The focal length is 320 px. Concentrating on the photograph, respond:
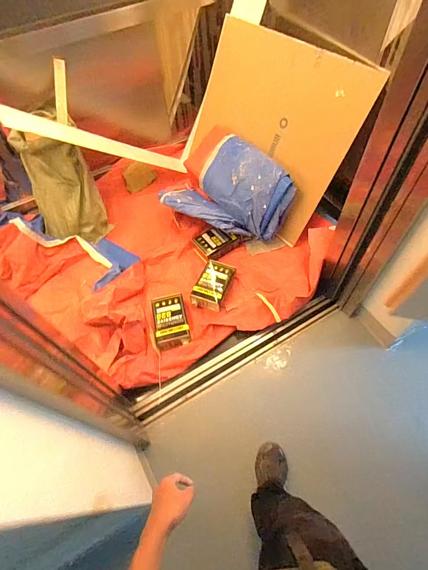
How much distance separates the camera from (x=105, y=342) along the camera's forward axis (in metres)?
1.41

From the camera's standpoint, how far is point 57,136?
164.7cm

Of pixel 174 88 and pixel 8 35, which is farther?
pixel 174 88

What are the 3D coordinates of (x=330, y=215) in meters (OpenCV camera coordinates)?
(0.596, -0.357, 1.630)

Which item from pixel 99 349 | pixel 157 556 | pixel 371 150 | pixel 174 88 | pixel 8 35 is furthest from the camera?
pixel 174 88

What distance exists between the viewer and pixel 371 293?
139.2 centimetres

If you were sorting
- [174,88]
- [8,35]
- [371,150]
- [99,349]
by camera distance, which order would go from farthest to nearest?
[174,88] → [8,35] → [99,349] → [371,150]

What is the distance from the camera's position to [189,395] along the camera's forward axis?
56.56 inches

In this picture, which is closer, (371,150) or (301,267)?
(371,150)

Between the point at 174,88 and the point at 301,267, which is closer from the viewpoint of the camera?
the point at 301,267

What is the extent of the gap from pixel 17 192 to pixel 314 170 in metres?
1.87

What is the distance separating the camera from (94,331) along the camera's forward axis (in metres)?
1.40

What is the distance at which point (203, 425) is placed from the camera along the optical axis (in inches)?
53.35

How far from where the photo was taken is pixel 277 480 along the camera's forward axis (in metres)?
1.17

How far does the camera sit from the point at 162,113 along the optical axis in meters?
2.17

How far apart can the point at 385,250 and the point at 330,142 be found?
679 millimetres

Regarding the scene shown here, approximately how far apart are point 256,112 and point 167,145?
734 millimetres

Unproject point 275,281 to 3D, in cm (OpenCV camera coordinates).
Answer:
(32.9, -1.9, 169.4)

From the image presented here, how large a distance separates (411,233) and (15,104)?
2095 mm

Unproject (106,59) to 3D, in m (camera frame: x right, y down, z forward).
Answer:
(-0.634, -1.332, 1.885)

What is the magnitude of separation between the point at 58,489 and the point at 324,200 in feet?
5.20

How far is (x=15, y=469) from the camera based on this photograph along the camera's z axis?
1.808 feet

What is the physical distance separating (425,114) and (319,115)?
84.6 centimetres
